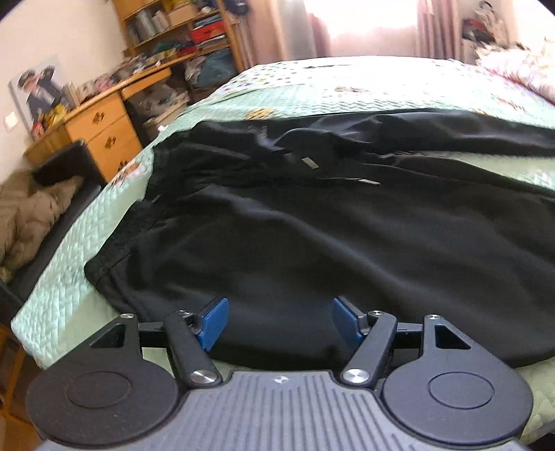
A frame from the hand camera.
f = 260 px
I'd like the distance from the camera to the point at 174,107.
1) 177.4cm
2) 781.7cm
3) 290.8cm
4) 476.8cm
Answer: 1)
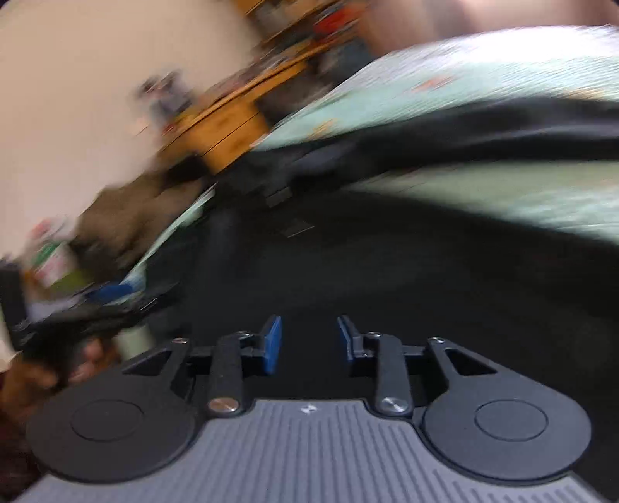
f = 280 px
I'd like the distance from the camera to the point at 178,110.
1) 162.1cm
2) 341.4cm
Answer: 1)
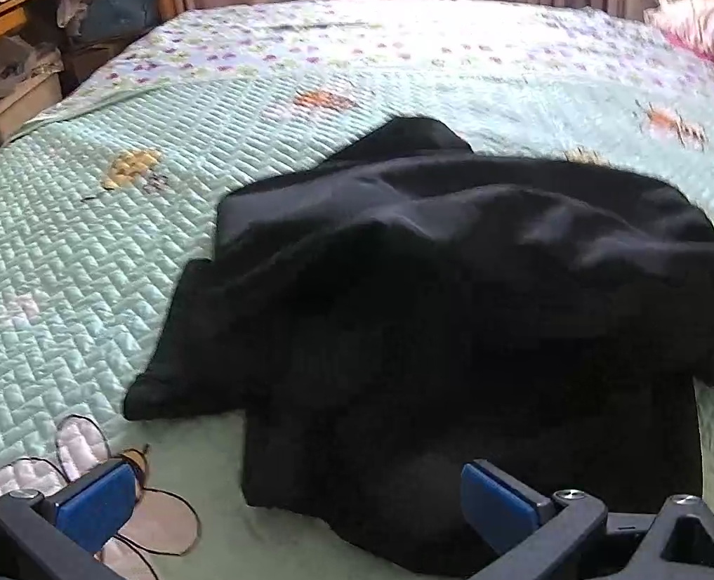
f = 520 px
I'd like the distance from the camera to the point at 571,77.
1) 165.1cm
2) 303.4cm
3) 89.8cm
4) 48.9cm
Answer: 3)
